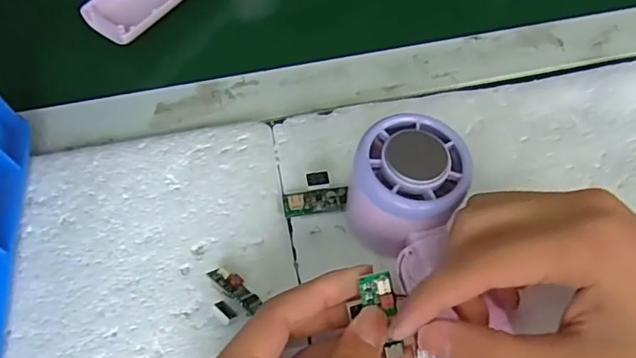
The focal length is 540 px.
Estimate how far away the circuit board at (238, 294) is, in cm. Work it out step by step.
Edge pixels: (216, 268), (256, 310)
Actual size ≈ 3.0 cm
Size in pixels = sqrt((256 - 216)^2 + (310 - 268)^2) = 58 px
Depth = focal length * actual size / size in pixels = 540 * 3.0 / 58 = 27.9 cm
